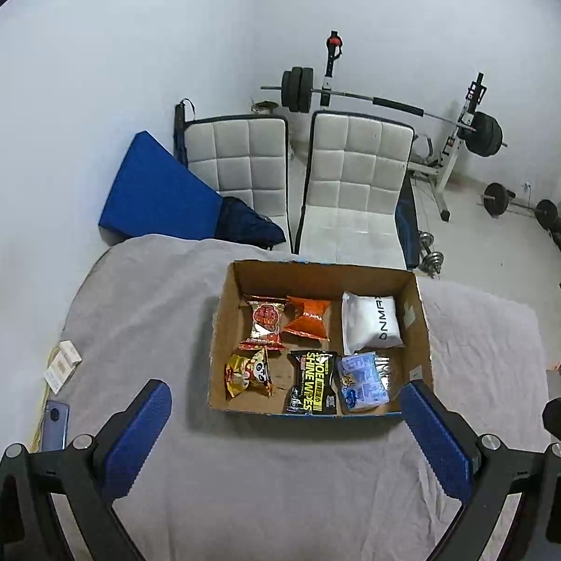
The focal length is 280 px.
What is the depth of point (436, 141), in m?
1.714
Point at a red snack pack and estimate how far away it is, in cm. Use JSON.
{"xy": [267, 322], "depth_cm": 50.0}
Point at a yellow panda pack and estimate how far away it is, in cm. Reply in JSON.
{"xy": [248, 373], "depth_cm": 43.1}
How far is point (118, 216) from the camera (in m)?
0.577
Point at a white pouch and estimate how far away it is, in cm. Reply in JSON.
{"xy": [371, 322], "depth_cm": 46.8}
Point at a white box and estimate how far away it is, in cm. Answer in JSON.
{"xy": [63, 366], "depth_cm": 42.5}
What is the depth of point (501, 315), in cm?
54.8
